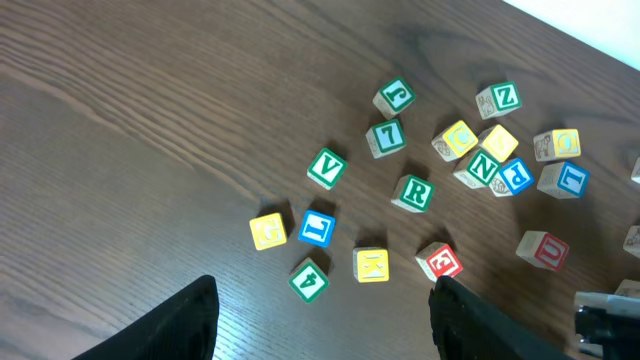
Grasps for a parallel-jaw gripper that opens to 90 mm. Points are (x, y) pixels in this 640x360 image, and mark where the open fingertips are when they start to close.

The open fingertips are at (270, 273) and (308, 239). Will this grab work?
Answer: No

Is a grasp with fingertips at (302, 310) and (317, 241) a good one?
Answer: No

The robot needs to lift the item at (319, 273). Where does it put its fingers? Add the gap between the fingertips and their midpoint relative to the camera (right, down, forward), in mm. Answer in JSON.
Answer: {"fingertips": [[289, 295], [326, 259]], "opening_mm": 52, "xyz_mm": [-15, 100, 334]}

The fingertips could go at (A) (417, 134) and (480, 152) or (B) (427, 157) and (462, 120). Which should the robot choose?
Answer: B

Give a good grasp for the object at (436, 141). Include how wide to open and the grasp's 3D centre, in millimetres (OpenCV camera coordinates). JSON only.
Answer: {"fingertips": [[426, 165], [471, 121]], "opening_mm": 74, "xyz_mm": [141, -41, 361]}

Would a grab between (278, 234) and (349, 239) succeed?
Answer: No

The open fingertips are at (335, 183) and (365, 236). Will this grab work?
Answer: No

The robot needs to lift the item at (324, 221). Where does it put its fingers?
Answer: [[292, 220], [339, 235]]

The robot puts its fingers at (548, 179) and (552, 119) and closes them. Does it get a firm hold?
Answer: No

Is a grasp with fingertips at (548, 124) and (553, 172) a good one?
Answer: No

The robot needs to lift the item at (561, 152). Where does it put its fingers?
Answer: [[517, 144], [579, 136]]

